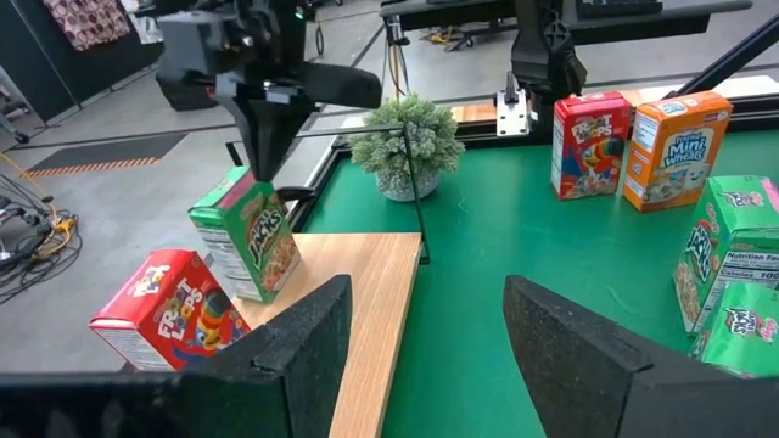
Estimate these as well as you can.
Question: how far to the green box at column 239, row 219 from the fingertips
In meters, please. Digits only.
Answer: 0.290

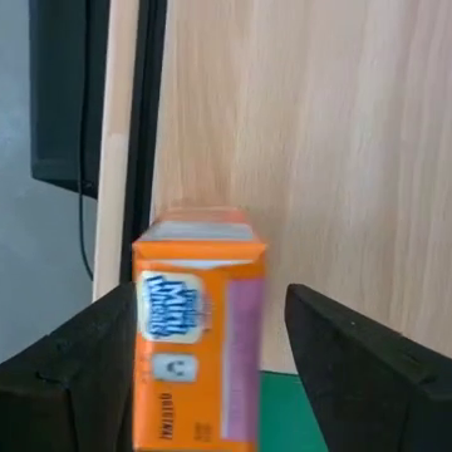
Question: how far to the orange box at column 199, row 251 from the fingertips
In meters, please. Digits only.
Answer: 0.018

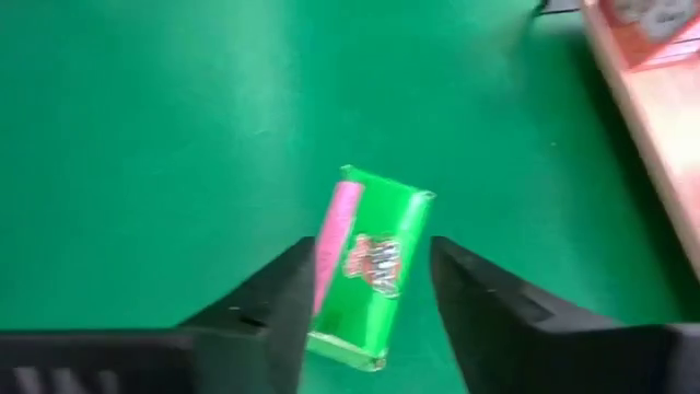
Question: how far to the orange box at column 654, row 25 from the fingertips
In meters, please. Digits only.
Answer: 0.279

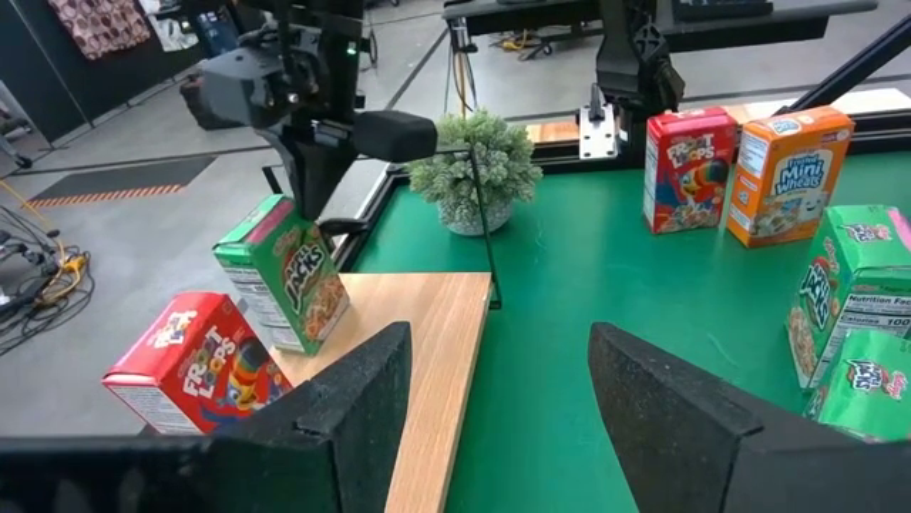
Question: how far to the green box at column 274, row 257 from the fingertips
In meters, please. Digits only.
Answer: 0.290

